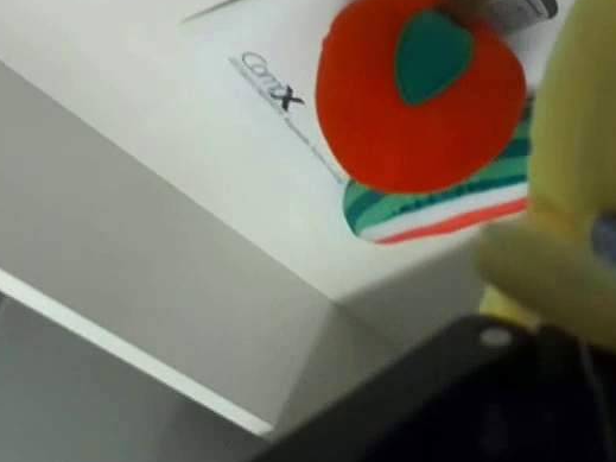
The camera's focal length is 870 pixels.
Query: Estimate depth: the white sheet near (273, 12). I need it in cm. Just the number.
Result: 38.2
Query: Estimate depth: the point at (304, 196). I need it in cm. Just the number.
Result: 47.6
Query: Estimate depth: the point at (359, 147). I need it in cm. Just the number.
Result: 33.7
